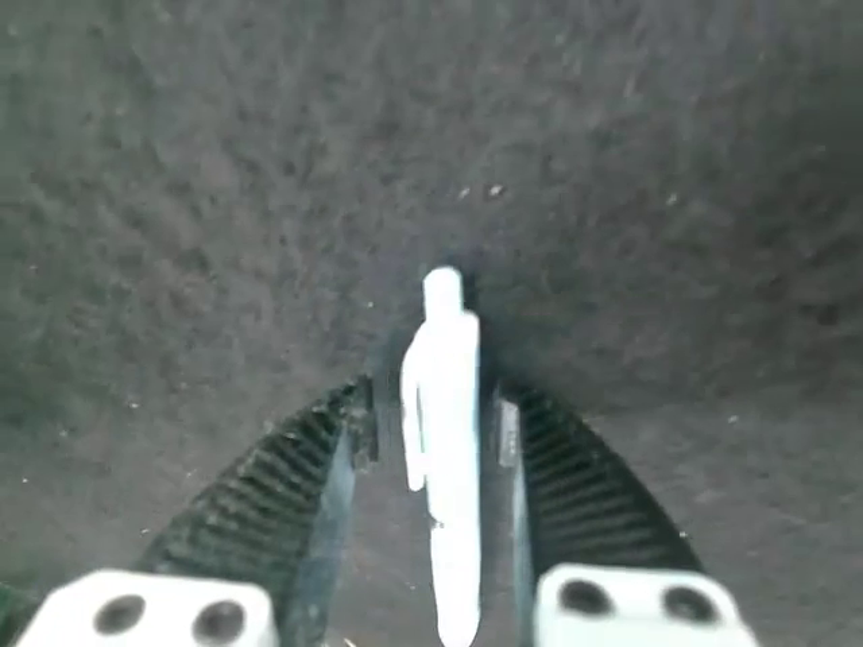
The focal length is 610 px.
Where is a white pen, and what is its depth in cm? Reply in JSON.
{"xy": [447, 445], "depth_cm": 12.4}
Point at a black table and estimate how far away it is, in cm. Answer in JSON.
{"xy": [202, 162], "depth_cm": 10.0}
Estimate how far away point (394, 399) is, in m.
0.128
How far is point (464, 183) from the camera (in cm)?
9.1
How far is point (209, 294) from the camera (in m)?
0.120
